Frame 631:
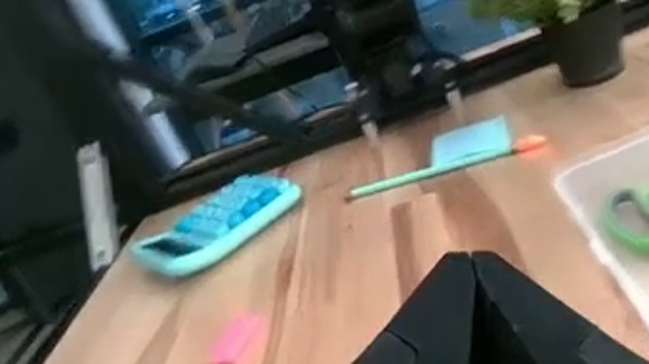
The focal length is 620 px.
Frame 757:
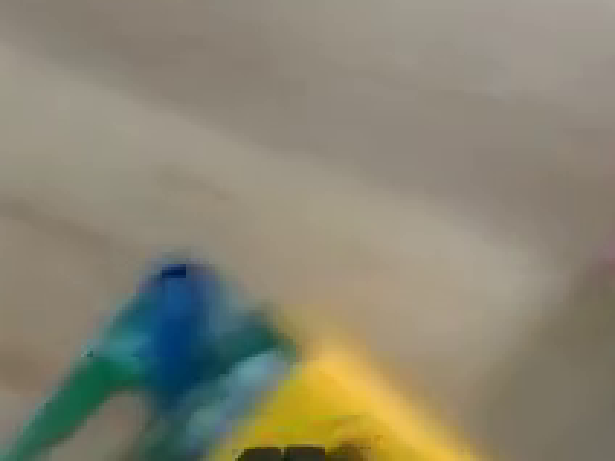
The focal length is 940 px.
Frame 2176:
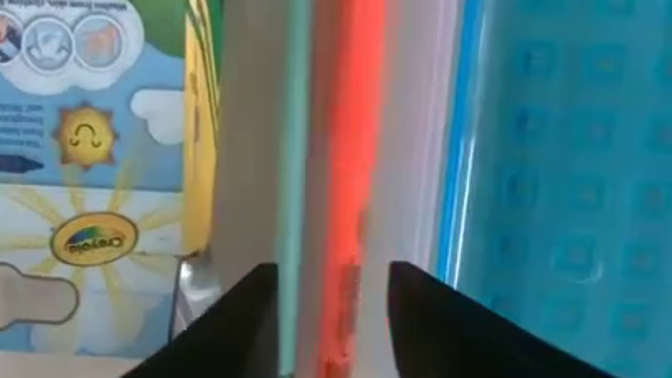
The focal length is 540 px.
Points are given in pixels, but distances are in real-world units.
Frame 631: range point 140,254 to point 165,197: 19.8 centimetres
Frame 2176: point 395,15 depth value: 13.3 centimetres
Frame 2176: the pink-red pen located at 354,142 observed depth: 13.6 centimetres
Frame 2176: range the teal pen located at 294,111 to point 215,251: 4.1 centimetres
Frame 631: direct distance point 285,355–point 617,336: 21.1 centimetres
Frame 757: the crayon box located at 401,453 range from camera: 12.9 centimetres
